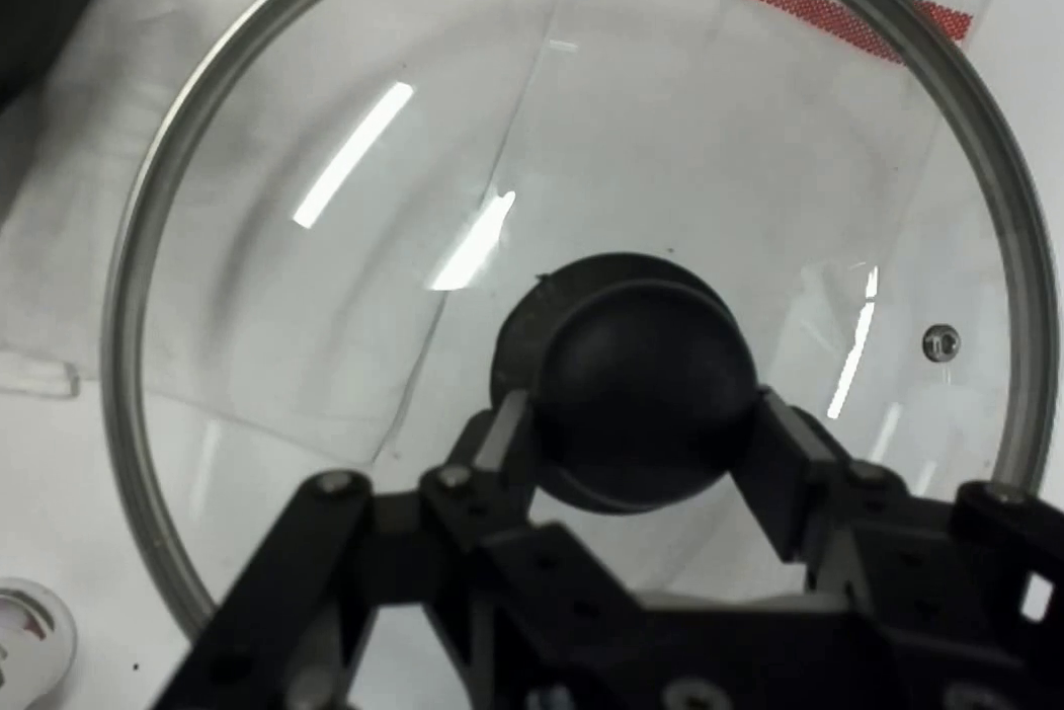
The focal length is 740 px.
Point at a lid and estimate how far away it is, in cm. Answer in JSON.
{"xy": [733, 131], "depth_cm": 26.4}
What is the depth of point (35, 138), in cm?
24.8
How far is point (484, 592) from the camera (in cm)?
9.5
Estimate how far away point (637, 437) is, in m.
0.153
